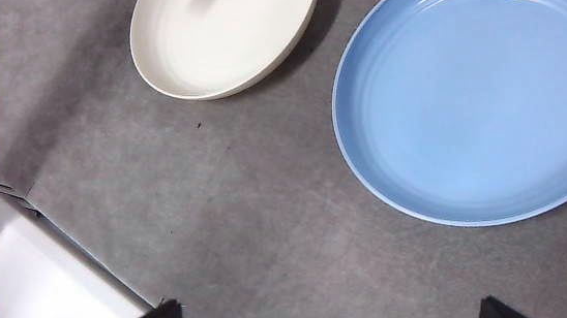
If the hand sits mid-frame, which side of it, right or left, has more room to spare because of the blue plate at pixel (491, 84)?
[A] left
[B] right

[A]

In a horizontally flipped, selfie-style version of this photo, is the blue plate at pixel (491, 84) on the left or right?
[A] right
[B] left

[B]

